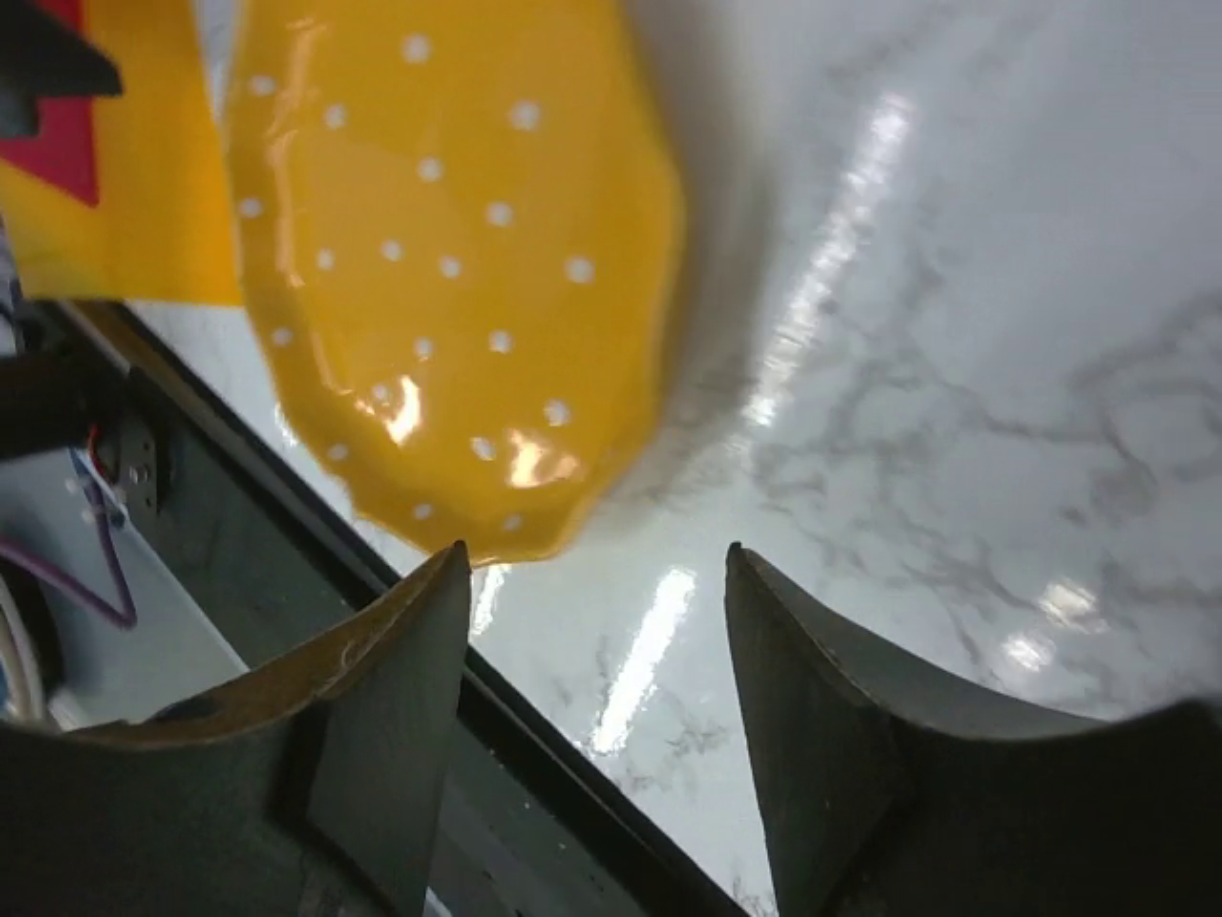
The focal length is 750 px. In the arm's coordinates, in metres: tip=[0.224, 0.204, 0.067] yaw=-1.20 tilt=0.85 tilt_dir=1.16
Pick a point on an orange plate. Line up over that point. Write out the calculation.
Orange plate: at (461, 205)
Spot straight below the gripper: (743, 484)
Error right in the image ≈ -0.087 m
Error up in the image ≈ 0.070 m
Image right, in the arm's axes = (cos(yaw), sin(yaw)) = (cos(-1.20), sin(-1.20)) = (0.362, -0.932)
Image up, in the arm's axes = (-sin(yaw), cos(yaw)) = (0.932, 0.362)
Move = error right × image right + error up × image up = -0.087 × (0.362, -0.932) + 0.070 × (0.932, 0.362) = (0.034, 0.106) m
Target = tip + move = (0.224, 0.204) + (0.034, 0.106) = (0.258, 0.310) m
Distance to move = √(0.034² + 0.106²) = 0.111 m
Lined up before the move (within 0.02 m)? 0.111 ≥ 0.02, so no
